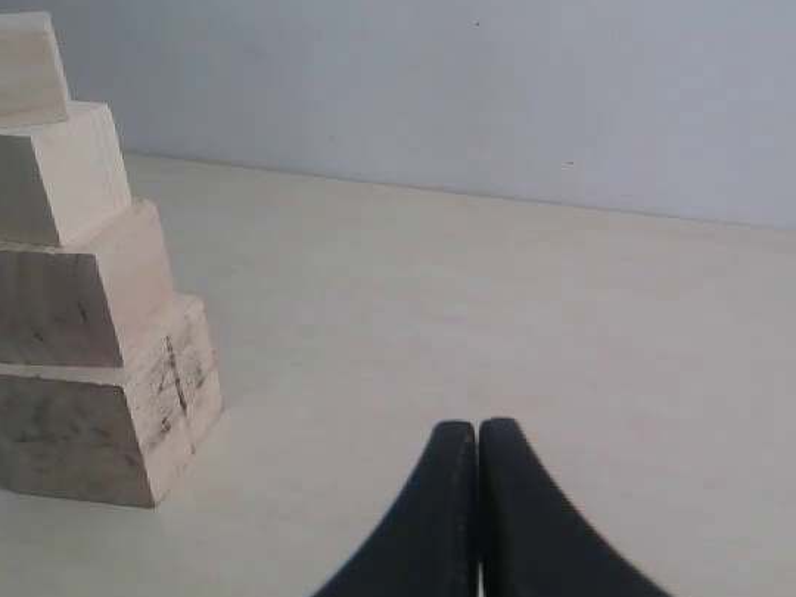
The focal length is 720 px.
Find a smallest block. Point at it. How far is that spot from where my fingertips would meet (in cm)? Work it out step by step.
Where the fingertips would meet: pixel (474, 476), depth: about 12.0 cm
Smallest block: pixel (33, 95), depth: about 30.2 cm
Forward = object depth - fingertip depth = 30.2 - 12.0 = 18.2 cm
Right of the fingertips: about -17.9 cm
Down from the fingertips: about -10.7 cm
Straight-line distance = sqrt(forward^2 + right^2 + down^2) = sqrt(18.2^2 + (-17.9)^2 + (-10.7)^2) = 27.7 cm
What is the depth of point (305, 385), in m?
0.453
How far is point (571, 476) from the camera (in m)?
0.384
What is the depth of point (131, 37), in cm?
74.2
